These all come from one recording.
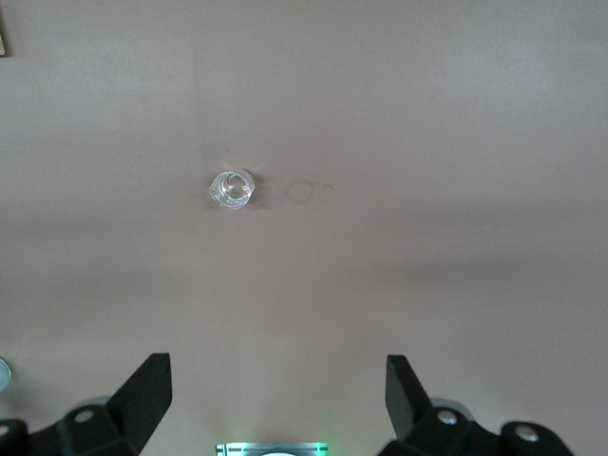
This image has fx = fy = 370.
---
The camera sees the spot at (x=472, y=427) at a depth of 102mm.
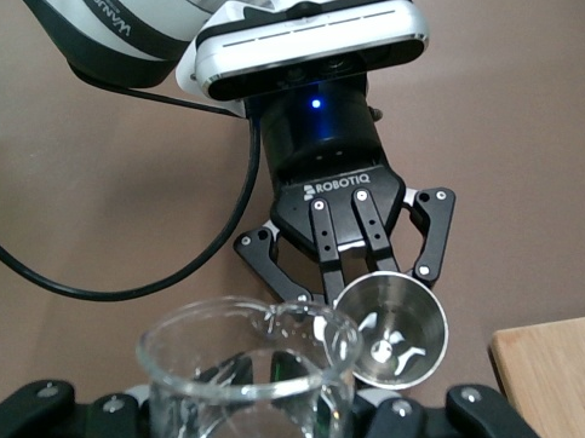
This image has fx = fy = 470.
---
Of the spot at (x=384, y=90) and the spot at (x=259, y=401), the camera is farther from the spot at (x=384, y=90).
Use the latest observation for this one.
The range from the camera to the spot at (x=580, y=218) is 360mm.
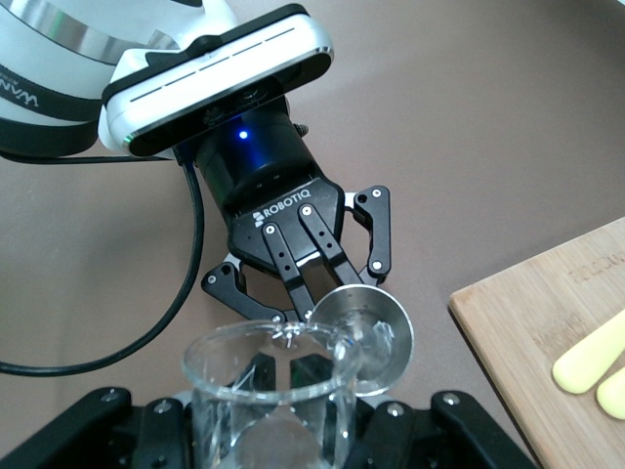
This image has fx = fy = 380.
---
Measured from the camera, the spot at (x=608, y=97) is 357mm away.
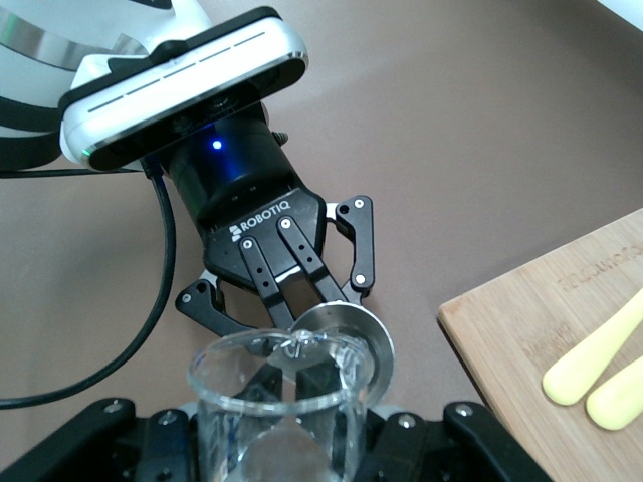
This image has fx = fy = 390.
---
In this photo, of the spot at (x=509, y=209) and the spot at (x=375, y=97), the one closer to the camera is the spot at (x=509, y=209).
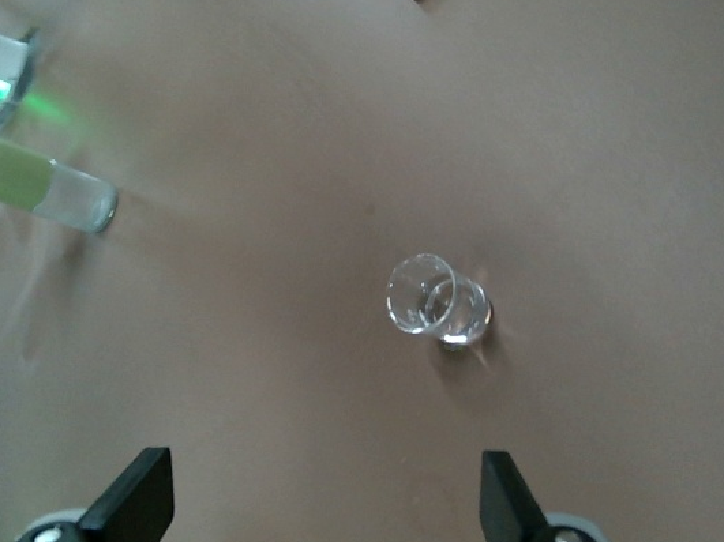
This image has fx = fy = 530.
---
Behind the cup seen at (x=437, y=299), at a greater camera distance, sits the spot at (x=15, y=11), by 849mm.
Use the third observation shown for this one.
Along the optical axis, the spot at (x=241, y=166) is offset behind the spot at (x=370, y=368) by 38mm.
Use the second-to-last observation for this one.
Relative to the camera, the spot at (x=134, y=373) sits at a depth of 330mm.
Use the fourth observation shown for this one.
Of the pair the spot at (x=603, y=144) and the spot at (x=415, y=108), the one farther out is the spot at (x=415, y=108).
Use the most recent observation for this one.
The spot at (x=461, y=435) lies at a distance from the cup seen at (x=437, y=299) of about 92mm.
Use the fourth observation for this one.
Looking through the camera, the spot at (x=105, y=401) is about 104mm away.
